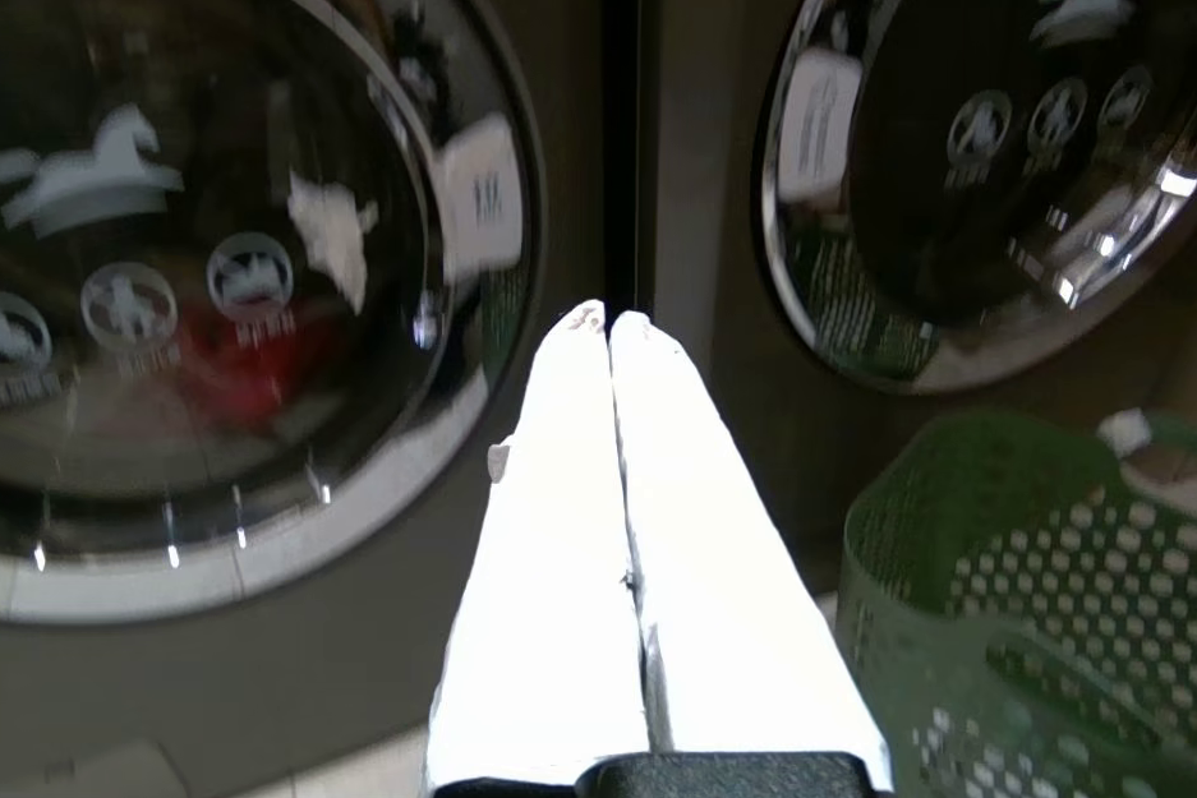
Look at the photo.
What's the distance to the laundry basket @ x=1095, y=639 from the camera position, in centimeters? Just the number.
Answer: 77.4
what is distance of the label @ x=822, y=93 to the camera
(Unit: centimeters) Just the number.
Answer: 56.4
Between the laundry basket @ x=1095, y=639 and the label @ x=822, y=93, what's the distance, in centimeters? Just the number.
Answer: 58.2
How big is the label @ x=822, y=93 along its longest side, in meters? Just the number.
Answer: 0.101
